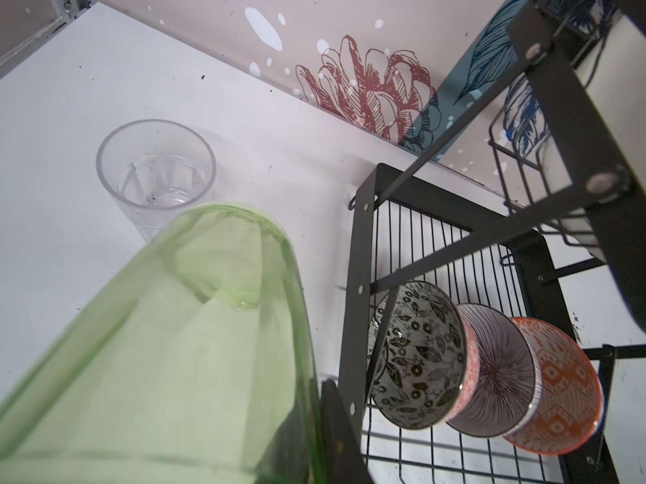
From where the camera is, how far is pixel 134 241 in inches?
10.28

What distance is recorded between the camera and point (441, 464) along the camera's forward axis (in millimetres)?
279

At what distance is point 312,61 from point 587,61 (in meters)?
0.34

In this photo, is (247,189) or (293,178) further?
(293,178)

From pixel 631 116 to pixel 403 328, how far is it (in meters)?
0.23

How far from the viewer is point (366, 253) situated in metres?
0.28

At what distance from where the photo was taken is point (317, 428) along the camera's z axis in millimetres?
71

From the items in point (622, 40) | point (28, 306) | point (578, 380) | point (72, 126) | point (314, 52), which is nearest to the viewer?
point (622, 40)

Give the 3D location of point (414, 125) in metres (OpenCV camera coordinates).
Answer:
(0.162, -0.194, 0.489)

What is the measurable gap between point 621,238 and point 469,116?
0.12 metres

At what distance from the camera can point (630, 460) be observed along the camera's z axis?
0.39 metres

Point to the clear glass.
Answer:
[156, 167]

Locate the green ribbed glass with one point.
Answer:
[175,356]

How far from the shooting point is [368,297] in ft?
0.82

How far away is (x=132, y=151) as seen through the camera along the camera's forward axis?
0.23 metres

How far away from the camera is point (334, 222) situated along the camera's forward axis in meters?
0.36

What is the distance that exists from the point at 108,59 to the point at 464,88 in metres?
0.51

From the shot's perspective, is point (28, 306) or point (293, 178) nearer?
point (28, 306)

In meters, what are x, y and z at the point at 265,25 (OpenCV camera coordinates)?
(-0.085, -0.300, 0.393)
